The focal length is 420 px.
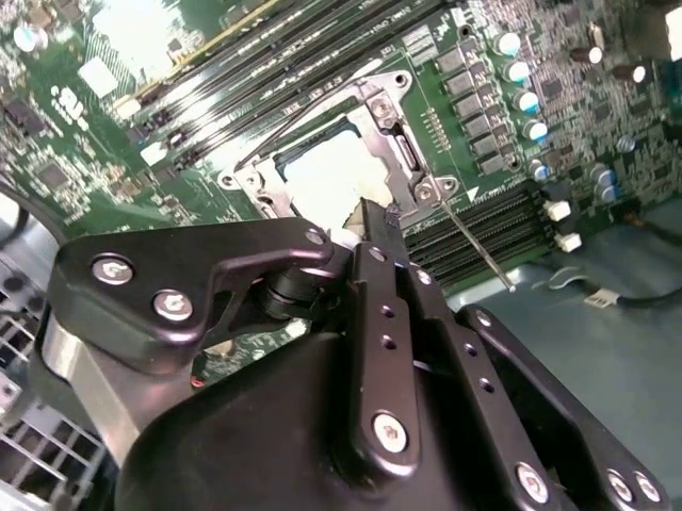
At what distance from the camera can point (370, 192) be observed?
7.92 inches

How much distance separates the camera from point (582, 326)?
0.188m

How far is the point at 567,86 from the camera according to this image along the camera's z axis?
0.609 feet

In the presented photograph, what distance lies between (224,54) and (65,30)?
67mm

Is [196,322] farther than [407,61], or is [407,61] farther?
[407,61]

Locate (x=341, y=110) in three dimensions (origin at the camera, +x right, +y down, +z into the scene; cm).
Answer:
(0.1, -6.4, 19.0)

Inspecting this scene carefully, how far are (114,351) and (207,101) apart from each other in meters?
0.145

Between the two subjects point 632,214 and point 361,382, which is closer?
point 361,382

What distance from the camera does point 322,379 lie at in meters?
0.076

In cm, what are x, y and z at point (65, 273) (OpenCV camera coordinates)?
(-4.4, 0.3, 6.6)

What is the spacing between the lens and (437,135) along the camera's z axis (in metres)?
0.196

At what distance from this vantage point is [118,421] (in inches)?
2.54

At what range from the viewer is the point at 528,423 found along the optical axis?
3.90 inches

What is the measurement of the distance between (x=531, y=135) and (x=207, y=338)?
0.166m

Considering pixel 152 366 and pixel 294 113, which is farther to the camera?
pixel 294 113

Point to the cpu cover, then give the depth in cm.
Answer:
(386, 116), 18.6 cm

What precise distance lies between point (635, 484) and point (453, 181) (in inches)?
5.89

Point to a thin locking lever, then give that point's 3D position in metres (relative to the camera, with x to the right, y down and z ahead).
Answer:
(476,243), at (0.072, -0.005, 0.222)

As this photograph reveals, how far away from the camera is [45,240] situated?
0.780ft
